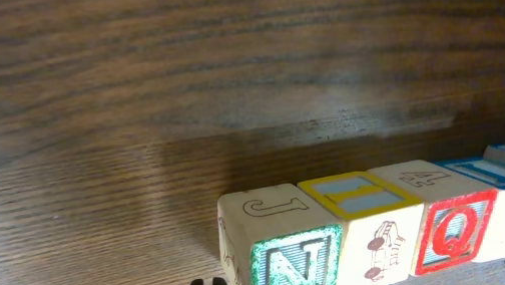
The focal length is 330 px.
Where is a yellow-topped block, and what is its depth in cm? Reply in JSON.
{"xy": [359, 232], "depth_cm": 9.9}
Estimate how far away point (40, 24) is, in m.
0.08
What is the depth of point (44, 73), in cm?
8.7
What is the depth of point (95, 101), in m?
0.09
